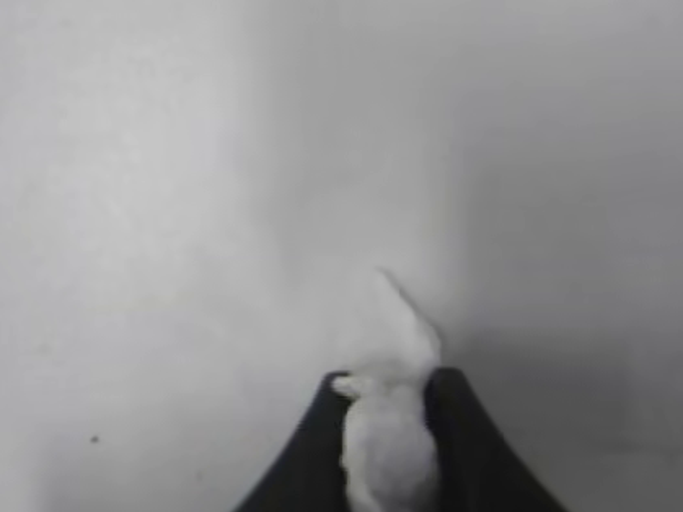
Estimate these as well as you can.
[request] Is distance camera to the spot at <349, 250> smaller than 20 centimetres?
[reply] yes
[request] does the camera sit more than 7 centimetres from the spot at <336, 186>
[reply] yes
[request] Based on this photo, what's the distance between the spot at <421, 276> and the spot at <220, 2> (cm)?
[reply] 6
[request] How far would I have to move to get from the spot at <496, 44> to the spot at <349, 250> in a straight line (cm)?
[reply] 4
